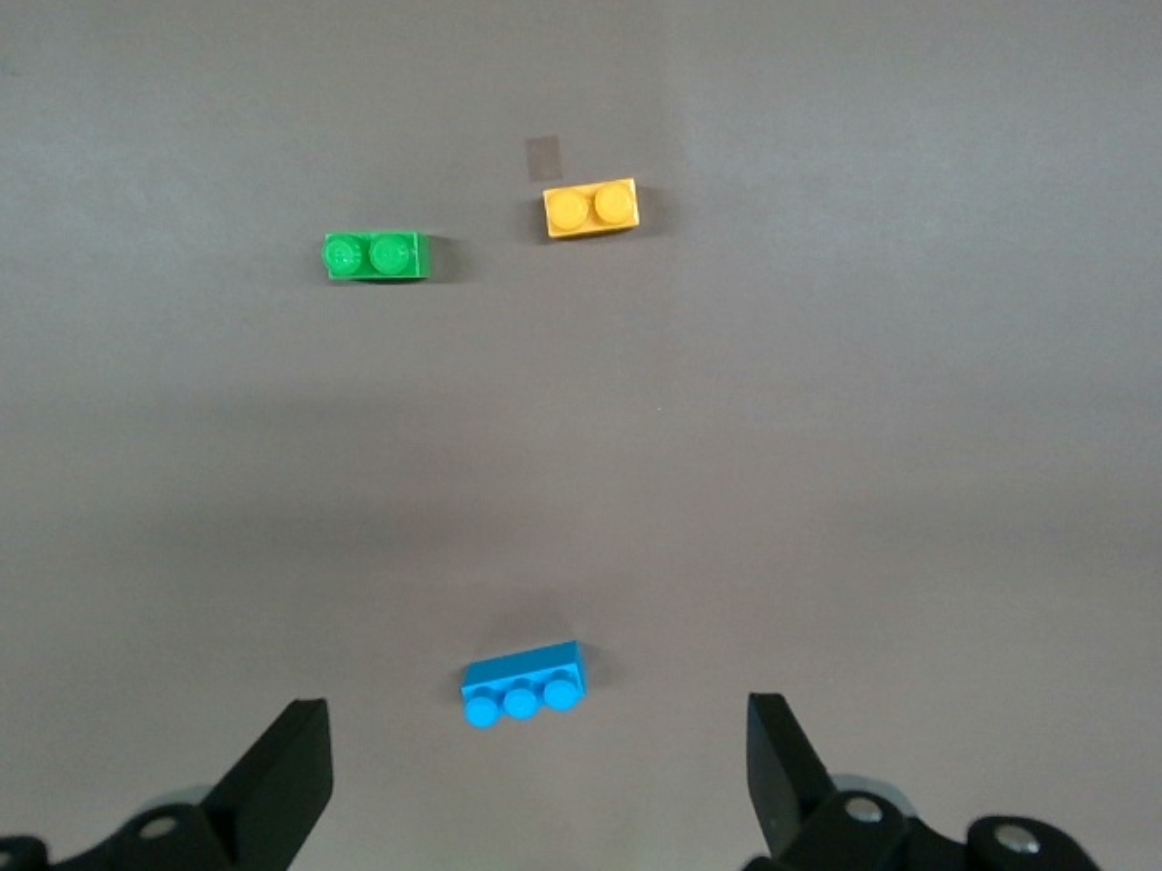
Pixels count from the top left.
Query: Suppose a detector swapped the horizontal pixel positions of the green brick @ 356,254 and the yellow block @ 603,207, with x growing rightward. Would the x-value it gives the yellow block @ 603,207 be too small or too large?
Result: Too small.
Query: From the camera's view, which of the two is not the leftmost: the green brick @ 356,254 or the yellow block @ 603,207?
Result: The yellow block.
